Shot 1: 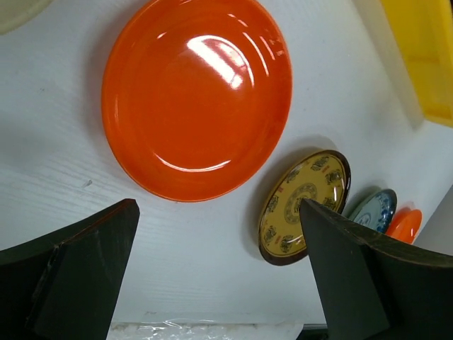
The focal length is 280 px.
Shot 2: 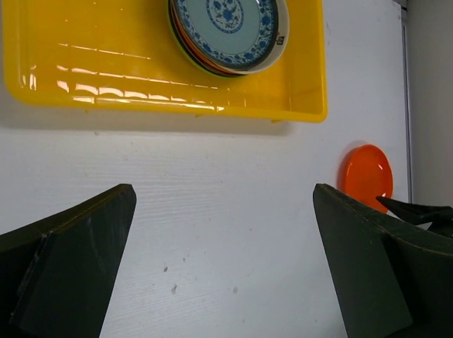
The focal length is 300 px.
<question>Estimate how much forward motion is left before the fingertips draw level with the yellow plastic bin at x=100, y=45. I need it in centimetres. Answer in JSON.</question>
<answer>{"result_cm": 21.1}</answer>
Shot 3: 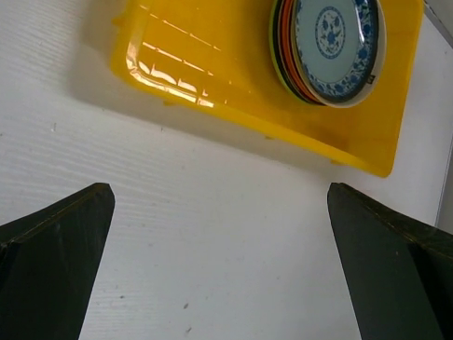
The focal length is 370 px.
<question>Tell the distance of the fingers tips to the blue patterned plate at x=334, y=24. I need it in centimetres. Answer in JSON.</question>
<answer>{"result_cm": 30.4}</answer>
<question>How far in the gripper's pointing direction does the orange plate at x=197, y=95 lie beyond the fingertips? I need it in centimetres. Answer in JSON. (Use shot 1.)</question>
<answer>{"result_cm": 8.9}</answer>
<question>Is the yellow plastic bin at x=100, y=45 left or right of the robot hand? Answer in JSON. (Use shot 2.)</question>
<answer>{"result": "left"}</answer>
